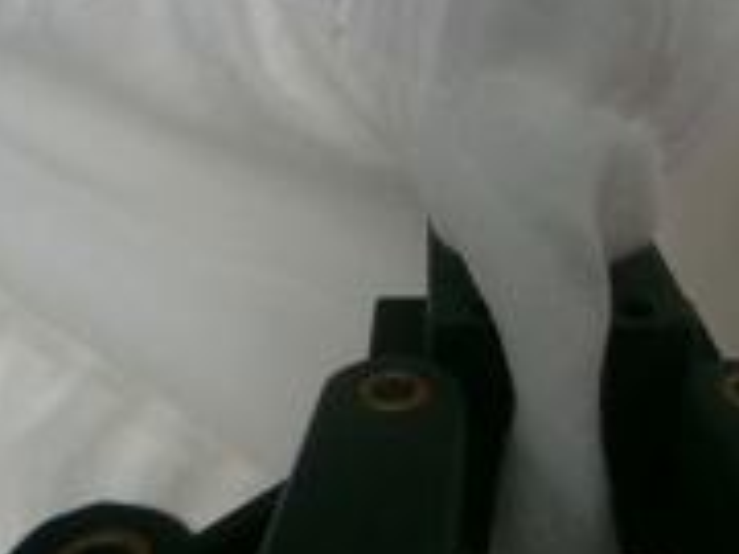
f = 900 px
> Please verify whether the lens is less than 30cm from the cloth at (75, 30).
yep
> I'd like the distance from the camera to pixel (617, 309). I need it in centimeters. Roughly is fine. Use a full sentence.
The z-distance from the camera to pixel (617, 309) is 8cm.
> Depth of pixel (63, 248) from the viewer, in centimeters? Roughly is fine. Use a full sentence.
The camera is separated from pixel (63, 248) by 16cm.
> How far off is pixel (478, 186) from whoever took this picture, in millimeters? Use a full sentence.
Pixel (478, 186) lies at roughly 87mm from the camera.
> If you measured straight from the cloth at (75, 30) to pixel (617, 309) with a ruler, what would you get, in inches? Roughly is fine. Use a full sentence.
The estimated distance from pixel (617, 309) to the cloth at (75, 30) is 5in.
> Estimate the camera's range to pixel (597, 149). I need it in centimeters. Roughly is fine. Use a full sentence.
The distance from the camera to pixel (597, 149) is 9cm.
